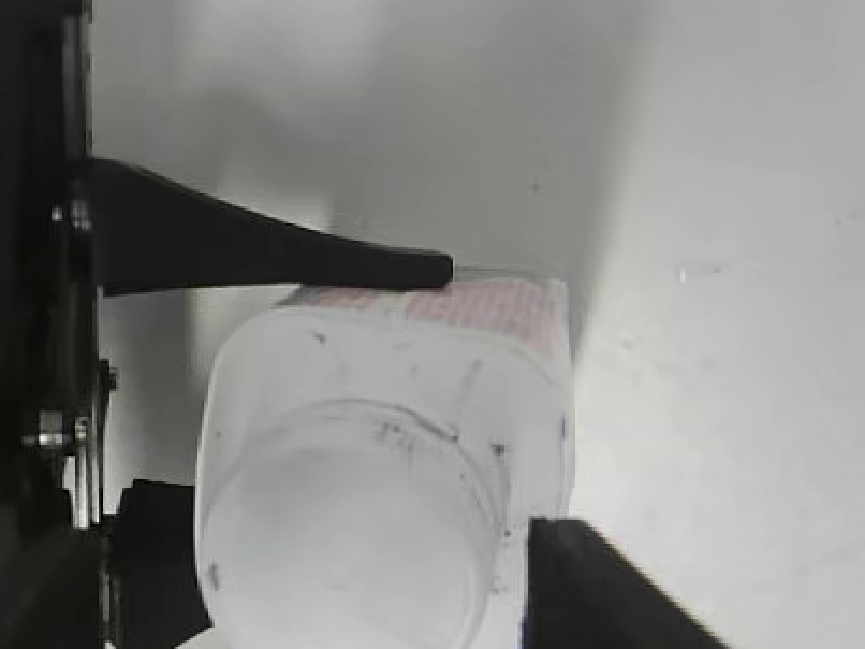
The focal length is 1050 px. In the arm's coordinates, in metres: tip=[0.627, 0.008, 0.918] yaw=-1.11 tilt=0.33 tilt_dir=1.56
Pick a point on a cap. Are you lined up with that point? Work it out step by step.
Cap: pixel (346, 555)
Going straight down, the gripper lands at: (356, 531)
Error right in the image ≈ -0.002 m
Error up in the image ≈ -0.004 m
Image right, in the arm's axes = (cos(yaw), sin(yaw)) = (cos(-1.11), sin(-1.11)) = (0.445, -0.896)
Image up, in the arm's axes = (-sin(yaw), cos(yaw)) = (0.896, 0.445)
Move = error right × image right + error up × image up = -0.002 × (0.445, -0.896) + (-0.004) × (0.896, 0.445) = (-0.004, 0.000) m
Target = tip + move = (0.627, 0.008) + (-0.004, 0.000) = (0.623, 0.008) m
Distance to move = √((-0.004)² + 0.000²) = 0.004 m
Lined up (within 0.02 m)? 0.004 < 0.02, so yes
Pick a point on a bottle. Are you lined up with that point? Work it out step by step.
Bottle: pixel (462, 342)
Going straight down, the gripper lands at: (356, 531)
Error right in the image ≈ 0.008 m
Error up in the image ≈ 0.018 m
Image right, in the arm's axes = (cos(yaw), sin(yaw)) = (cos(-1.11), sin(-1.11)) = (0.445, -0.896)
Image up, in the arm's axes = (-sin(yaw), cos(yaw)) = (0.896, 0.445)
Move = error right × image right + error up × image up = 0.008 × (0.445, -0.896) + 0.018 × (0.896, 0.445) = (0.020, 0.001) m
Target = tip + move = (0.627, 0.008) + (0.020, 0.001) = (0.647, 0.009) m
Distance to move = √(0.020² + 0.001²) = 0.02002 m
Lined up (within 0.02 m)? 0.02002 ≥ 0.02, so no
